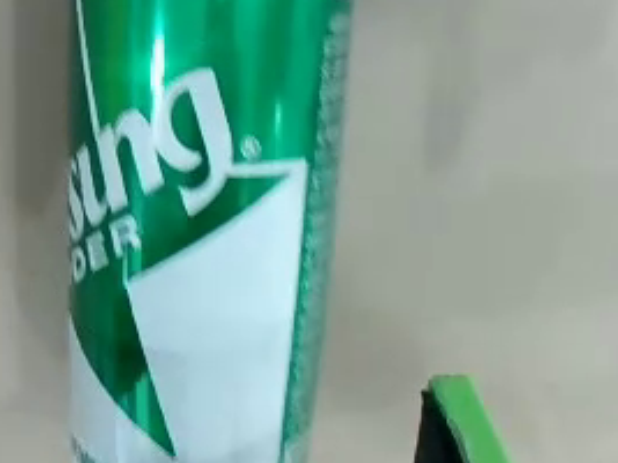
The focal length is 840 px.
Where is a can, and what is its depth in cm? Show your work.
Location: (200, 232)
Opposite edges: (67, 199), (333, 204)
Size in the image = √((333 - 67)² + (204 - 199)²) = 266 px
Real size ≈ 4.7 cm
Depth = focal length · real size / size in the image = 840 · 4.7 / 266 = 14.8 cm
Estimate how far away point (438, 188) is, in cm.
19.3
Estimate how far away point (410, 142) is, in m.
0.189
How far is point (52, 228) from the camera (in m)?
0.187
